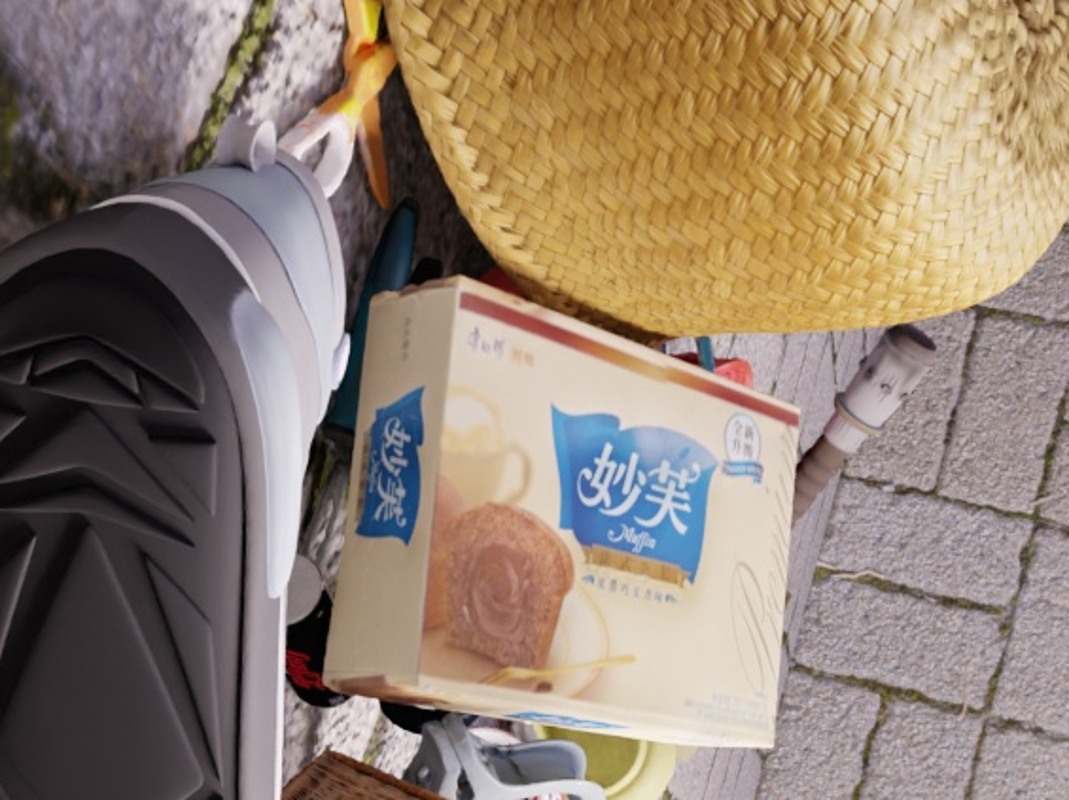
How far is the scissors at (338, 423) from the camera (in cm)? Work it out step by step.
Opposite edges: (417, 214), (301, 555)
Actual size across the view ≈ 14.4 cm
Size in pixels = sqrt((417 - 301)^2 + (555 - 214)^2) = 360 px
Focal length ≈ 1740 px
Distance from the camera = focal length * actual size / size in pixels = 1740 * 14.4 / 360 = 69.6 cm
